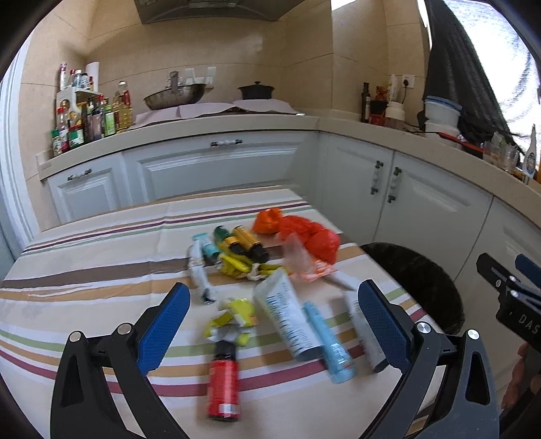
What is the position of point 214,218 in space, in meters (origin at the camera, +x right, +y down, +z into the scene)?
(-0.107, -0.015, 0.369)

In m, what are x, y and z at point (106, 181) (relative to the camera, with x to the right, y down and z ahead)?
(-0.609, -0.166, 0.561)

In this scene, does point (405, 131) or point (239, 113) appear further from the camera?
point (405, 131)

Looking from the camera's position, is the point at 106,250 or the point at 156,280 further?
the point at 106,250

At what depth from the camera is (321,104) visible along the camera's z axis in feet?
3.008

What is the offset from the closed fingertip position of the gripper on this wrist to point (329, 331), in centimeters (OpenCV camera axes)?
(5.1, 6.0, 3.6)

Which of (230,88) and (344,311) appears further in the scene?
(230,88)

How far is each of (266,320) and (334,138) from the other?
0.771m

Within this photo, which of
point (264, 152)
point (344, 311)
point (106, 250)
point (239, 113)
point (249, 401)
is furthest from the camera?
point (264, 152)

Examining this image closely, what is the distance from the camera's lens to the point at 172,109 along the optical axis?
694 millimetres

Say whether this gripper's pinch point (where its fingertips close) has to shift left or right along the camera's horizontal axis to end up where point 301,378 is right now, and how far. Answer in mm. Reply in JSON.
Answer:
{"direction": "right", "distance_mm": 23}

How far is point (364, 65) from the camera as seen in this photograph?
2.561 ft

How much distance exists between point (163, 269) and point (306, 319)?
7.61 inches

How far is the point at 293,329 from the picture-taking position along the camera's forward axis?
153 mm

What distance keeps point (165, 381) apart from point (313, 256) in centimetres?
21.7

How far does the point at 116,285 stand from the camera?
0.682 ft

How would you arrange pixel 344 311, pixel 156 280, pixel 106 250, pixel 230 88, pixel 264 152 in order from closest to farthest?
pixel 344 311 → pixel 156 280 → pixel 106 250 → pixel 264 152 → pixel 230 88

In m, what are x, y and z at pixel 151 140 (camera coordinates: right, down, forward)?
(-0.416, -0.297, 0.576)

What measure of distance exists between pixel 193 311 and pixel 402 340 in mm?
194

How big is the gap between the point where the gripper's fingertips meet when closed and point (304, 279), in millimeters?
83

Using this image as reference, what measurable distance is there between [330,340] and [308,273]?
7.3cm

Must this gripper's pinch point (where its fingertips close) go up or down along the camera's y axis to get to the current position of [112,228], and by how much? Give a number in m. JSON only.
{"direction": "up", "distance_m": 0.032}

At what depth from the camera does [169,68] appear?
2.717 feet

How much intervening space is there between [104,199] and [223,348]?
0.766m

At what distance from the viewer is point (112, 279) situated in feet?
0.706

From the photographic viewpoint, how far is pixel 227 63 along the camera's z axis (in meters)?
0.949

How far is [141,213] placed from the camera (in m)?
0.383
